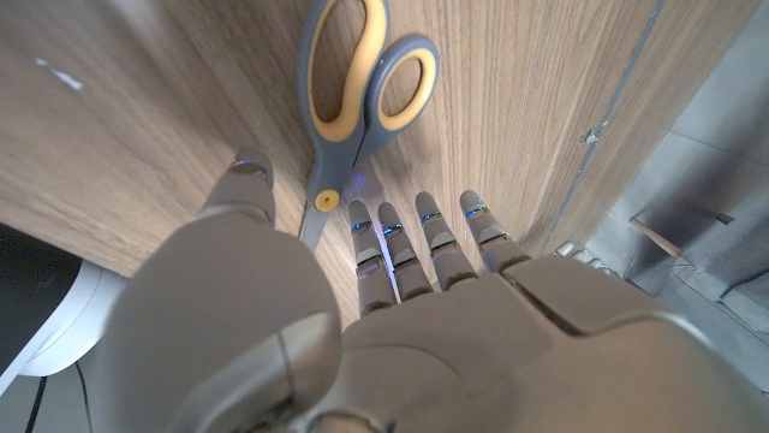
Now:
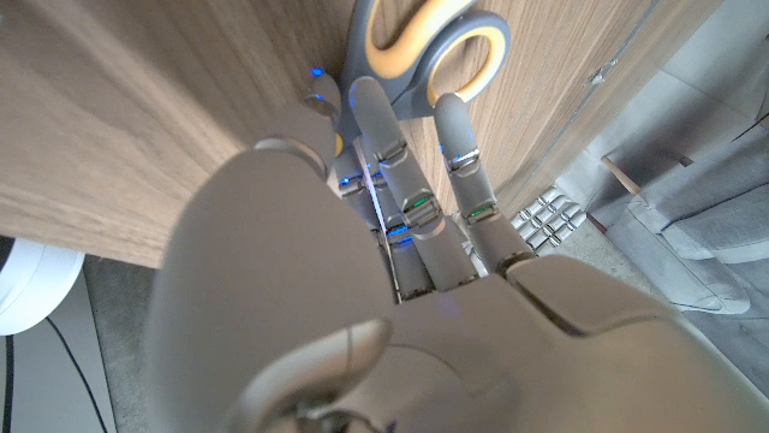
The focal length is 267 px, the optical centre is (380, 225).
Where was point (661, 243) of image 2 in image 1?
[724, 313]
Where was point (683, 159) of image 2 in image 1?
[721, 216]
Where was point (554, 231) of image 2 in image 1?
hidden
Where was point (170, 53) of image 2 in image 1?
[188, 110]
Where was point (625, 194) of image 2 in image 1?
[665, 257]
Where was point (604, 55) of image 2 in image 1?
[591, 117]
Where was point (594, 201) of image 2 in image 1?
[632, 266]
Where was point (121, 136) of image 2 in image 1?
[148, 169]
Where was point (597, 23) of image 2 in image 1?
[569, 88]
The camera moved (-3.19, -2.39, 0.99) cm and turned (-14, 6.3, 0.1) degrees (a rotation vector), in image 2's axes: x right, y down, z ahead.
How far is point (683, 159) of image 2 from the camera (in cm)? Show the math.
Match in image 1: (721, 216)
Lens distortion: small
With the camera's turn undone = (721, 216) rotated by (14, -6.3, -0.1) degrees = (663, 153)
Shift in x = 663 - 683 = -20 px
Pixels from centre = 663 - 380 = 283 px
Depth = (focal length · move right - pixels from centre · move ahead) / shift = (267 · (-3.19) - 283 · 0.99) / (-20) = (-851.73 - 280.17) / (-20) = -1131.9 / (-20) = 56.6 cm
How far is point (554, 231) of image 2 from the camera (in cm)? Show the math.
Match in image 1: hidden, so can't triangulate
Estimated depth ≈ 45.7 cm
